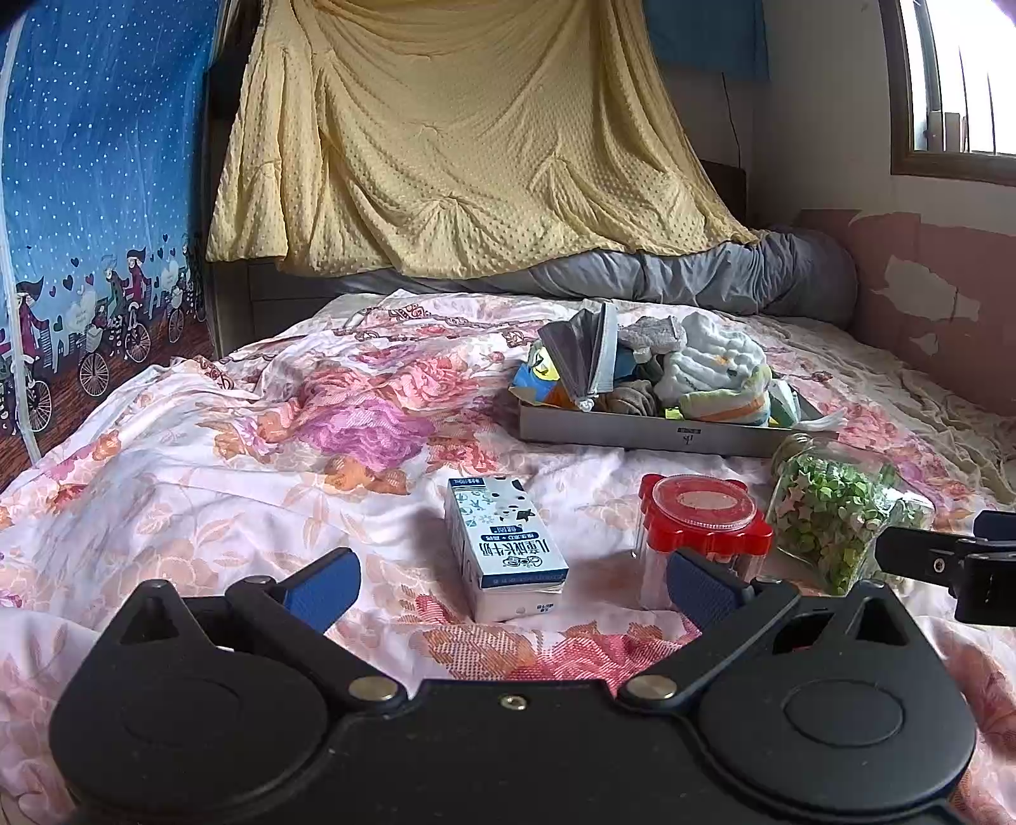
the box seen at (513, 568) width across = 5.9 centimetres
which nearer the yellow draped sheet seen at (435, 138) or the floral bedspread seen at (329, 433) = The floral bedspread
